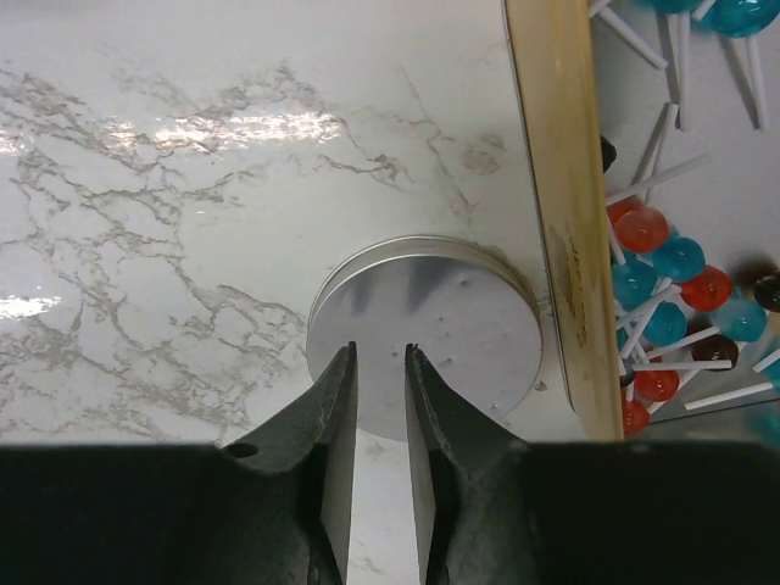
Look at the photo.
For my lab report, what is the width of the blue lollipop at (678, 261)? 1.4 centimetres
Between the blue lollipop at (678, 261) and the round metal lid at (443, 295), how far is it? 7.2 centimetres
